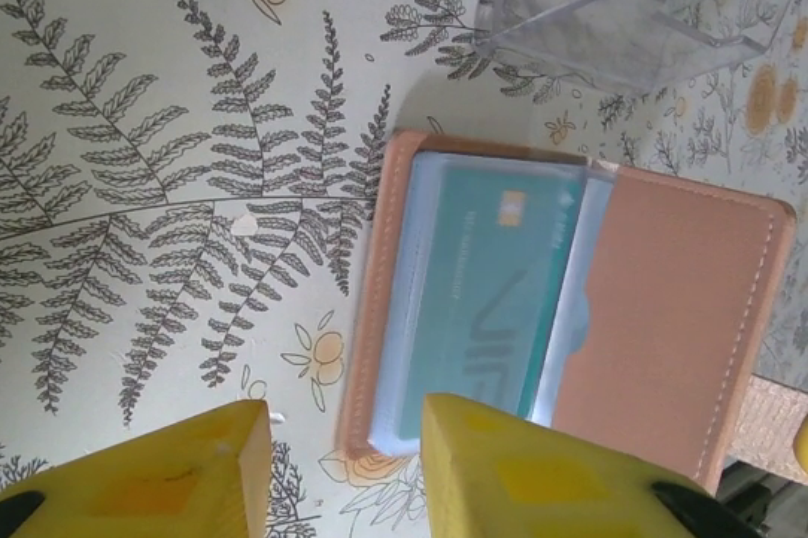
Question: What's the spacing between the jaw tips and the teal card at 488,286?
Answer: I estimate 0.099 m.

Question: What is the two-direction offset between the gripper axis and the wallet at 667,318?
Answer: You'd move 0.097 m right and 0.032 m down.

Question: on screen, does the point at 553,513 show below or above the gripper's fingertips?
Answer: The point at 553,513 appears below the gripper's fingertips in the shot.

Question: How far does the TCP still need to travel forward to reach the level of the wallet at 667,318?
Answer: 0.072 m or so.

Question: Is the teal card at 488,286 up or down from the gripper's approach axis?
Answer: Shift down.

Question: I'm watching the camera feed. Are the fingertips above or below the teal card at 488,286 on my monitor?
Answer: In the image, the fingertips are below the teal card at 488,286.

